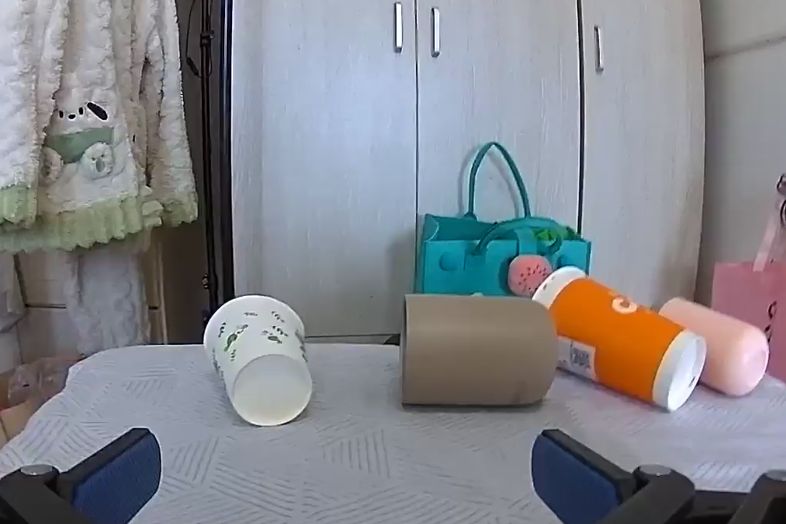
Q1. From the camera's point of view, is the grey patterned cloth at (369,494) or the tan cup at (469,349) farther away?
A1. tan cup

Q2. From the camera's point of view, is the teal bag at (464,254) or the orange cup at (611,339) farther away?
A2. teal bag

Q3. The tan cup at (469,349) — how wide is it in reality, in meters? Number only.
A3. 0.074

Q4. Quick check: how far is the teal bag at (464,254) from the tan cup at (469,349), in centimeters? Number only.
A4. 56.0

